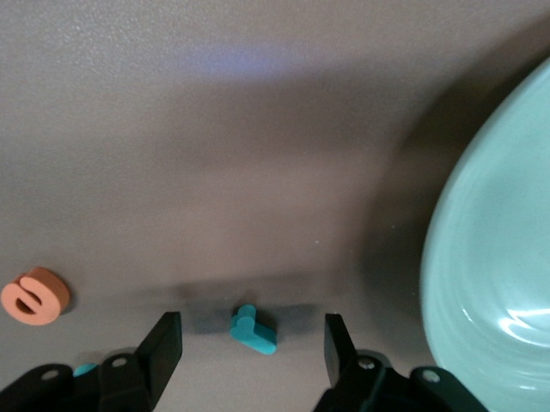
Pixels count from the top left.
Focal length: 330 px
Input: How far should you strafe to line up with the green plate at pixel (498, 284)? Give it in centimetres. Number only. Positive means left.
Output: -11.2
